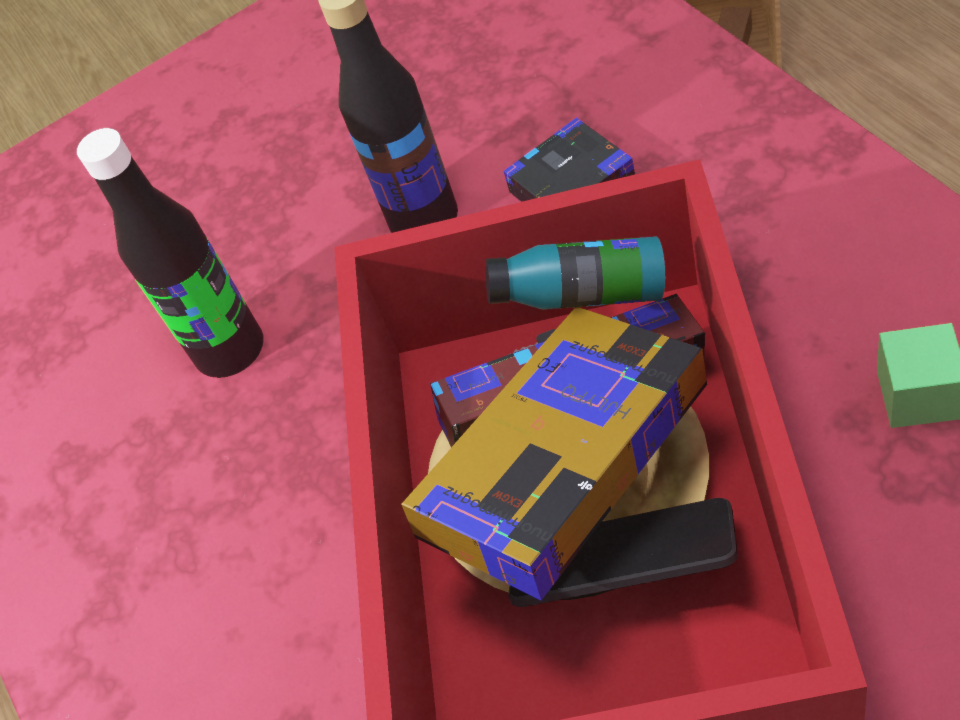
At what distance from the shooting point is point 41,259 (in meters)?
1.132

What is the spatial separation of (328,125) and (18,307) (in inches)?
12.34

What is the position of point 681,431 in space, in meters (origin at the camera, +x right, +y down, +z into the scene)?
(0.138, 0.049, 0.874)

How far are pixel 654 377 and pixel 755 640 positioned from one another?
17.5cm

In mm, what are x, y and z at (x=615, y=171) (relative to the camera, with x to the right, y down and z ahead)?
(107, -149, 1010)

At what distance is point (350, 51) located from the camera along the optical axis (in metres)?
0.900

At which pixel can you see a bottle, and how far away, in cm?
(579, 274), 82.4 cm

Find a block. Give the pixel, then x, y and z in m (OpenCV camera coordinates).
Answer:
[920, 375], at (0.284, 0.010, 0.824)

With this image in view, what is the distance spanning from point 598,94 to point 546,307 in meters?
0.331

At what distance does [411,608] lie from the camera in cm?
80.8

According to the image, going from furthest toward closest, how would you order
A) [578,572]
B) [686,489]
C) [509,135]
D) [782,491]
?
[509,135] > [686,489] > [578,572] > [782,491]

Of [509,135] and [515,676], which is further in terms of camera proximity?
[509,135]

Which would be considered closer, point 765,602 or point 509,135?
point 765,602

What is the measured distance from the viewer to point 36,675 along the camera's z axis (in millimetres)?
891

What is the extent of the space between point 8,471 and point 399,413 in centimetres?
32.4

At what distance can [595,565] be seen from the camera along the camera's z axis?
0.796 metres

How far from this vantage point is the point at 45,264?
1127mm

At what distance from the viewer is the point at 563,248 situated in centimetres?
83.2

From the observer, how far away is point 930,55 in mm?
2071
